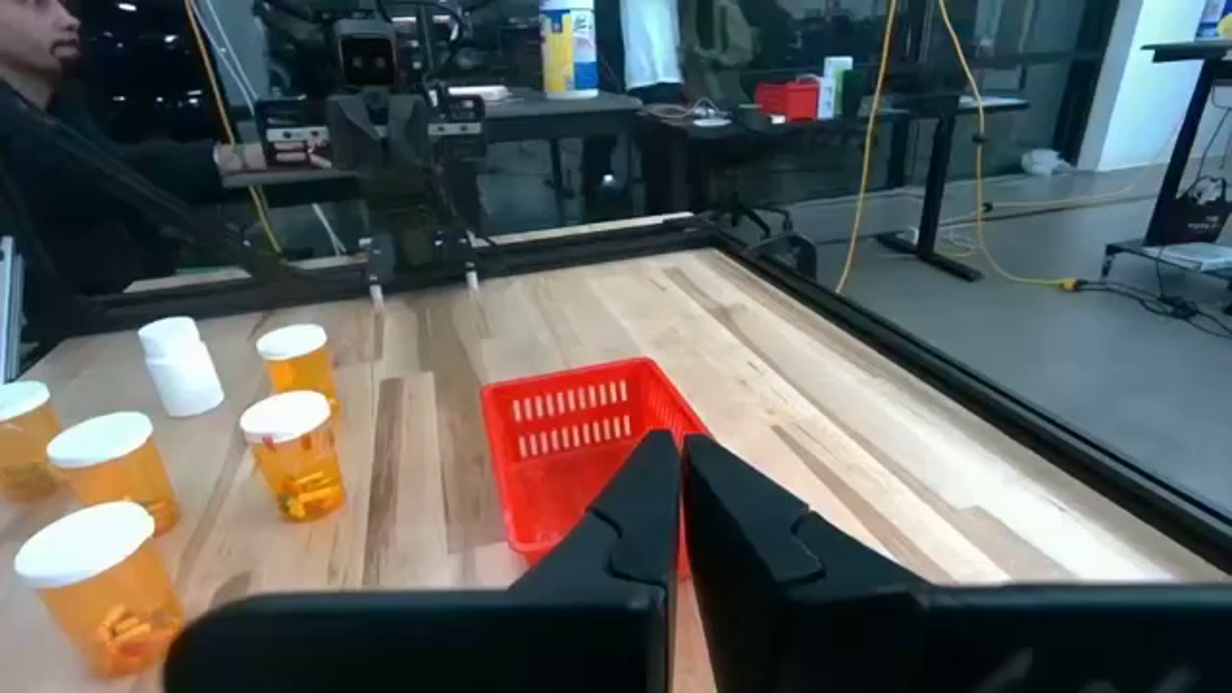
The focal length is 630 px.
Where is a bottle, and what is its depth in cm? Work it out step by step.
Position in the image: (178, 359)
Endpoints: (163, 321), (197, 413)
Span in pixels = sqrt((197 - 163)**2 + (413 - 321)**2) = 98 px
Actual span ~ 7.4 cm
Distance from the camera = focal length * actual span / span in pixels = 630 * 7.4 / 98 = 47.6 cm
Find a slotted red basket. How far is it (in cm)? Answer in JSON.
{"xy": [570, 420], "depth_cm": 40.6}
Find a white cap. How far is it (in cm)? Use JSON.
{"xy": [112, 434], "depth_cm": 34.2}
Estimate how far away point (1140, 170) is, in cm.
411.5
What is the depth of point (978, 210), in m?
3.67
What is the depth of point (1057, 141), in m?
4.20
